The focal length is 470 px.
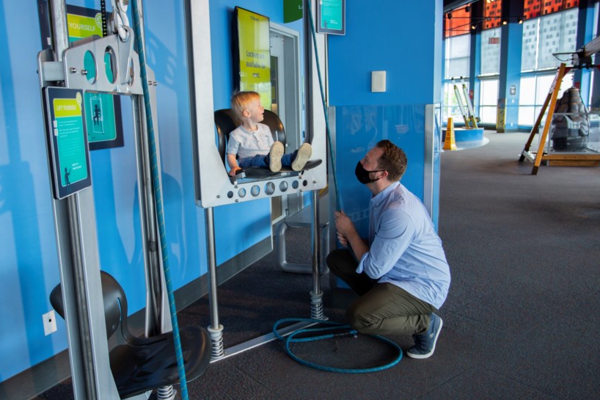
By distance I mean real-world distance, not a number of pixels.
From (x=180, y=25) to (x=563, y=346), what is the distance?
2960mm

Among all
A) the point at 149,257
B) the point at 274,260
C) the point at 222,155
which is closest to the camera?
the point at 149,257

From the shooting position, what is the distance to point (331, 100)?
2.90 meters

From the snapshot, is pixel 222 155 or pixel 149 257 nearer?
pixel 149 257

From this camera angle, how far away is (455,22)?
64.8 feet

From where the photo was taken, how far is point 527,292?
3218 mm

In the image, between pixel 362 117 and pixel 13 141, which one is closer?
pixel 13 141

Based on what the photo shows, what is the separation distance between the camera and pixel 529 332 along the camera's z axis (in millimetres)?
2678

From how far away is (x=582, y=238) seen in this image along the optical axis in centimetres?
437

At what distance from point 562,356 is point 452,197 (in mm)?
4111

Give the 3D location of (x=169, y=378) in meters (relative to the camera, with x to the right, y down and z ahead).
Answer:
(-0.46, 0.63, 1.71)

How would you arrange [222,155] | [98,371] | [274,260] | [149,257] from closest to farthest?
[98,371], [149,257], [222,155], [274,260]

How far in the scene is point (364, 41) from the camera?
9.14 feet

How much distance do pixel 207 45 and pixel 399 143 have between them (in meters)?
1.28

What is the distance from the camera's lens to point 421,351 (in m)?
2.47

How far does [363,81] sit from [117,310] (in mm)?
1876

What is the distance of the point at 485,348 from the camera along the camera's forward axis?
253 cm

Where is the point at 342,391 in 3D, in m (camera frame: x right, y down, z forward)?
(0.20, 0.89, 2.21)

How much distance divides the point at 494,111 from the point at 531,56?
2672 mm

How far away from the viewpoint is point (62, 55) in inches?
45.2

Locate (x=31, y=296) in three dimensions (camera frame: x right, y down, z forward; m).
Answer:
(-1.22, 0.44, 2.22)

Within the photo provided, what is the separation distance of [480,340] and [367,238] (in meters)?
0.87

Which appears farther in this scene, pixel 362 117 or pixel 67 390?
pixel 362 117
